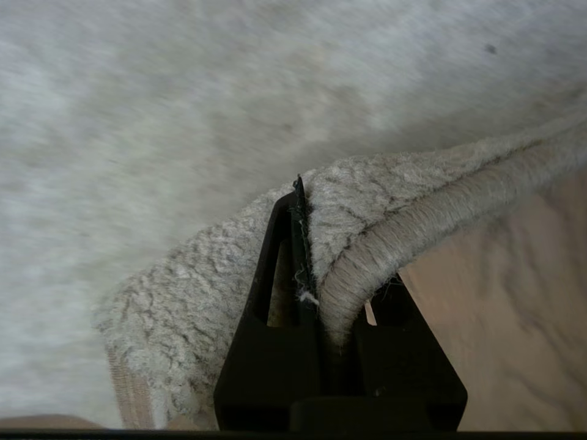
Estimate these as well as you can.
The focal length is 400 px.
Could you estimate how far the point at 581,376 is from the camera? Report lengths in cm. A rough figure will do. It's about 41 cm away.
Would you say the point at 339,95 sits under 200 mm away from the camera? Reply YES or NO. NO
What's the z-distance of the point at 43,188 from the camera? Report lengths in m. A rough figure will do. 0.34 m from the camera.
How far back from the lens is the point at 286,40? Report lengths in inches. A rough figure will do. It's roughly 10 in from the lens.
